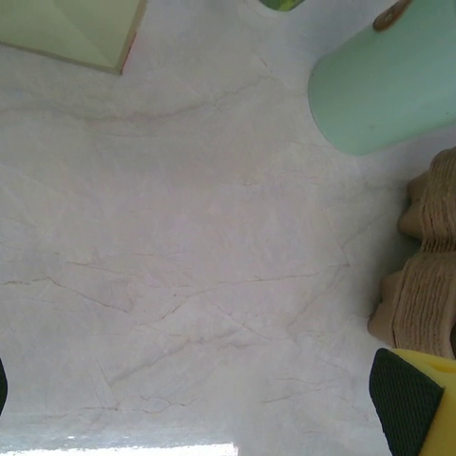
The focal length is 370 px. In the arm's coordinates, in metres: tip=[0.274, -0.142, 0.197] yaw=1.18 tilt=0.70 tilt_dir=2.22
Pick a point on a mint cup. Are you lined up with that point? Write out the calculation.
Mint cup: at (399, 77)
Spot straight below the gripper: (83, 313)
Gap right in the image ≈ 0.204 m
Gap up in the image ≈ 0.166 m
Image right, in the arm's axes = (cos(yaw), sin(yaw)) = (cos(1.18), sin(1.18)) = (0.381, 0.925)
Image up, in the arm's axes = (-sin(yaw), cos(yaw)) = (-0.925, 0.381)
Move = gap right · image right + gap up · image up = 0.204 · (0.381, 0.925) + 0.166 · (-0.925, 0.381) = (-0.076, 0.252) m
Target = tip + move = (0.274, -0.142) + (-0.076, 0.252) = (0.198, 0.110) m
Distance to move = √((-0.076)² + 0.252²) = 0.263 m
Lined up (within 0.02 m)? 0.263 ≥ 0.02, so no
